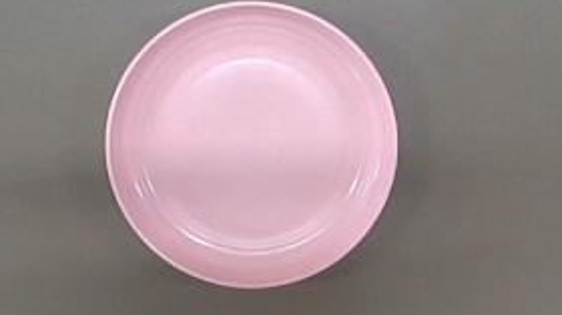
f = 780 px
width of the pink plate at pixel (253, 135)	19.7 cm.
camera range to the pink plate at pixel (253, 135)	55.2 cm.
